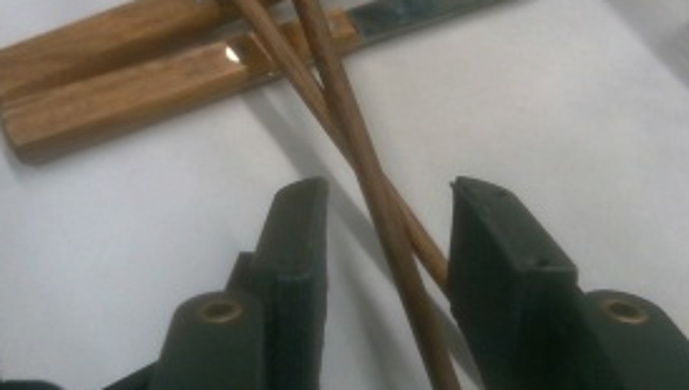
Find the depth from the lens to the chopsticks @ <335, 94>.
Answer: ~15.1 cm.
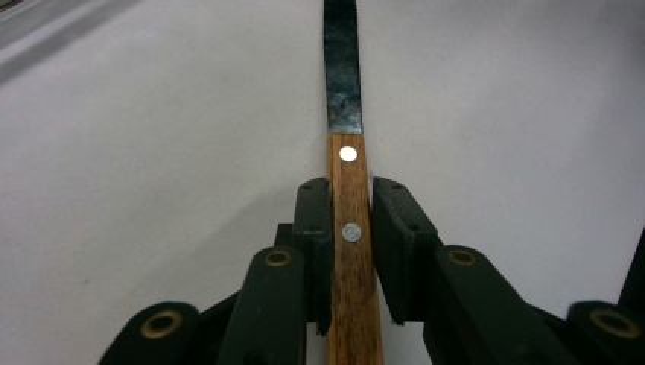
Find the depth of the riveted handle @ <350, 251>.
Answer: ~8.4 cm.
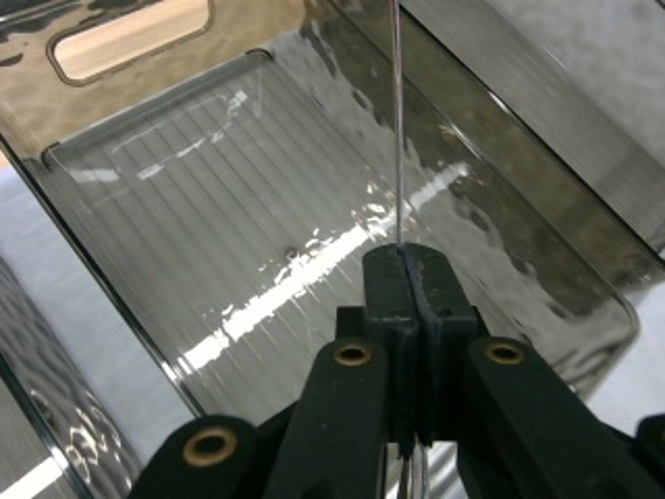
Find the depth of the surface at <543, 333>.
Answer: ~24.8 cm.
